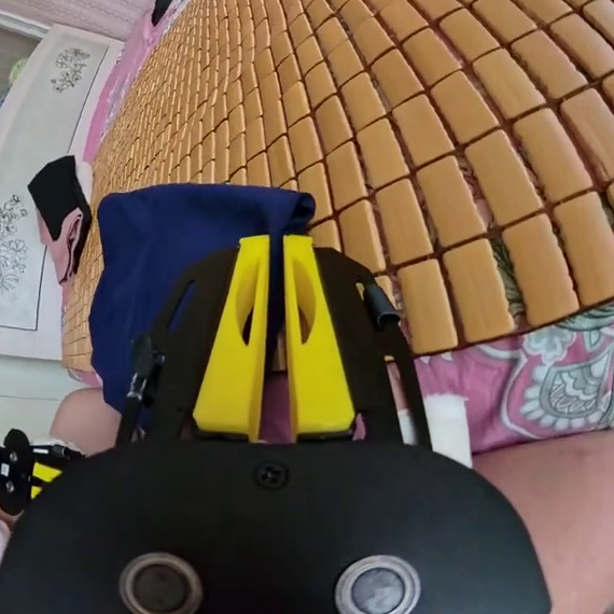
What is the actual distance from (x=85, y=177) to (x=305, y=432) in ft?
4.155

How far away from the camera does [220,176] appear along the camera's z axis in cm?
27.3

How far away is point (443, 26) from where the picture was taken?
0.393 ft

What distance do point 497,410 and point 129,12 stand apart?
2528 mm

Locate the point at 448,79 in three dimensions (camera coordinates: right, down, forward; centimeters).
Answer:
(8.3, -11.9, 12.4)

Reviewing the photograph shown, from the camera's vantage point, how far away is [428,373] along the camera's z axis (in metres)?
0.148

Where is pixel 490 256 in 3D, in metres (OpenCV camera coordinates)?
(0.083, -0.018, 0.121)

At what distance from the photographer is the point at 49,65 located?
38.25 inches

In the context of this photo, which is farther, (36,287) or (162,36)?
(36,287)

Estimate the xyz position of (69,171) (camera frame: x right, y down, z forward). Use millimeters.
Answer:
(-888, -462, 814)

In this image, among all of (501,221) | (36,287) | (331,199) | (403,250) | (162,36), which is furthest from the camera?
(36,287)

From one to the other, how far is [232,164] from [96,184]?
927 mm

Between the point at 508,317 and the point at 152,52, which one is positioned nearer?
the point at 508,317

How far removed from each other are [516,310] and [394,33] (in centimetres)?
18.4

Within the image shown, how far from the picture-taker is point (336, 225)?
179 millimetres

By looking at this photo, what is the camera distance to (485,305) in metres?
0.124

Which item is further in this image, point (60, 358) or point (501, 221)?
point (60, 358)

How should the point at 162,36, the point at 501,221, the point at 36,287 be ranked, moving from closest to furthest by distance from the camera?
the point at 501,221 → the point at 162,36 → the point at 36,287

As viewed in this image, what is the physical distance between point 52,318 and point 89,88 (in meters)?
1.396

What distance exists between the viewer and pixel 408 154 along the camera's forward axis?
145 millimetres

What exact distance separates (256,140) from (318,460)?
10.16 inches

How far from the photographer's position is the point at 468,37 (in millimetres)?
112

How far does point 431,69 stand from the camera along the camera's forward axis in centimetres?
13.0
